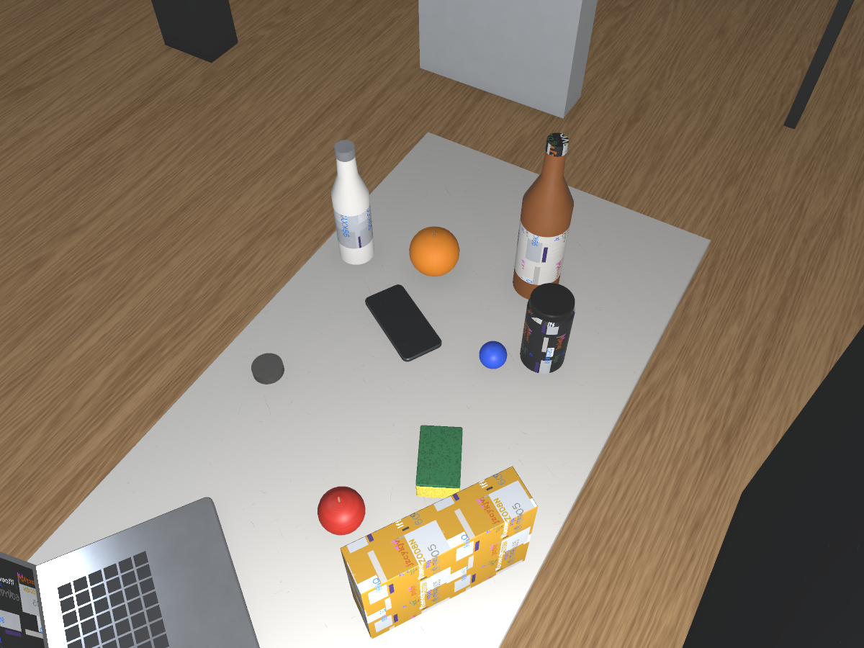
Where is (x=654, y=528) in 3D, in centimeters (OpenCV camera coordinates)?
(51.6, 47.4, 178.7)

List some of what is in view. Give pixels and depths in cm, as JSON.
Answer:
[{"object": "phone", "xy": [403, 322], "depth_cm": 122.8}, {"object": "bottle", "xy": [544, 222], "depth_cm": 112.2}]

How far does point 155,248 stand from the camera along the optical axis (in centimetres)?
233.2

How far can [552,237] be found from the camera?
1.148 m

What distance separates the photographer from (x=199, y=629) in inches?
36.98

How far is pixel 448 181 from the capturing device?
144.1 cm

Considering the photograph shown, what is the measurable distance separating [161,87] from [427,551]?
2481 mm

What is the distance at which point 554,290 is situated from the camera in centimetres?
109.2

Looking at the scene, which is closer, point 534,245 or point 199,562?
point 199,562

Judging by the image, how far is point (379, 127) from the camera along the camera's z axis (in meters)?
2.677

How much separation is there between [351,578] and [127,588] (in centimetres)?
31.5

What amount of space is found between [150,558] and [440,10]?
2.190 m

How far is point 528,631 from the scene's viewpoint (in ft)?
5.409

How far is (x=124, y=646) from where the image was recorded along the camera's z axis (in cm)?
92.7

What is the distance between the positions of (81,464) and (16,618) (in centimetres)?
106.5

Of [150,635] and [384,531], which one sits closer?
[384,531]

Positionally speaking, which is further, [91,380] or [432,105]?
[432,105]

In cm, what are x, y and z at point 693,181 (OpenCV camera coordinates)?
(84.8, -46.5, 250.1)
